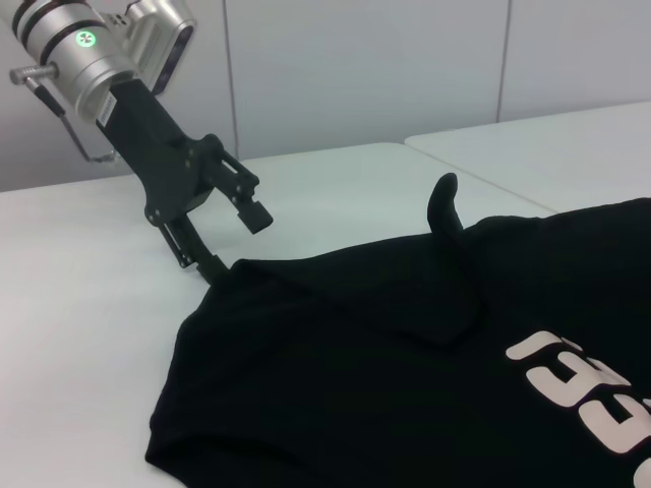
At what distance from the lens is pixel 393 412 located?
34.1 cm

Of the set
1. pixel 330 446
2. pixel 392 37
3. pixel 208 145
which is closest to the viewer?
pixel 330 446

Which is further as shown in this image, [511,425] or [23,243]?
[23,243]

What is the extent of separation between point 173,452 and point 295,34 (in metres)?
0.61

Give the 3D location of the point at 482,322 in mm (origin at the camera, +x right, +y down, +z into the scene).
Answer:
(102, 52, 418)

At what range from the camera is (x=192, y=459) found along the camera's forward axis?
311 millimetres

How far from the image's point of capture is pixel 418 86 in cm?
88.2

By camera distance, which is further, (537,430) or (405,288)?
(405,288)

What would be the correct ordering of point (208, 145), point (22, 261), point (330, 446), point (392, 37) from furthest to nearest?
point (392, 37) > point (22, 261) > point (208, 145) > point (330, 446)

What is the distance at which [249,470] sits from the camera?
30.1 cm

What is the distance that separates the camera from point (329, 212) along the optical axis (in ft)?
2.00

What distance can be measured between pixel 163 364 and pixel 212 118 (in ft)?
1.57

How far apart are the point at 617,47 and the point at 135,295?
84.7 centimetres

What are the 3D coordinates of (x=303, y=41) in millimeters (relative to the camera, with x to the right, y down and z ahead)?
(-36, -265, 801)

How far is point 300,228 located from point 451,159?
10.62 inches

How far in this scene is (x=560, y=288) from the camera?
1.486 ft

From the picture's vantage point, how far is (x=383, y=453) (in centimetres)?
31.1

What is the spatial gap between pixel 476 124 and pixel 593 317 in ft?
1.88

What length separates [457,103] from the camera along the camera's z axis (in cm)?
91.4

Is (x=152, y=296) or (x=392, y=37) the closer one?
(x=152, y=296)

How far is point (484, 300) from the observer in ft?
1.44

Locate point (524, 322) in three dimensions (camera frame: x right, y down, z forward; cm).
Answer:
(12.9, 5.2, 41.4)

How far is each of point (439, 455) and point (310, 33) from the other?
62.6cm
